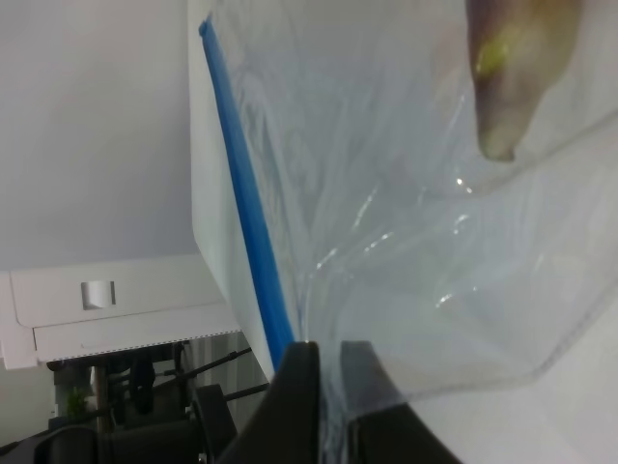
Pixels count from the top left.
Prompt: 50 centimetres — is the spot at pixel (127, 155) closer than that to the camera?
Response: no

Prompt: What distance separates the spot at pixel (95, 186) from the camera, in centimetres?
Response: About 83.9 centimetres.

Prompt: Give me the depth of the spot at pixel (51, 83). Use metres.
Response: Roughly 0.722 metres.

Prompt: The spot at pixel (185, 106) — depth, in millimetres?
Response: Maybe 811 millimetres.

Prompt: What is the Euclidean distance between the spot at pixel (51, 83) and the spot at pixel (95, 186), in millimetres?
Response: Best guess: 165 millimetres.

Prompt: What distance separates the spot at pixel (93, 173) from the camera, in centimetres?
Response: About 82.4 centimetres from the camera.

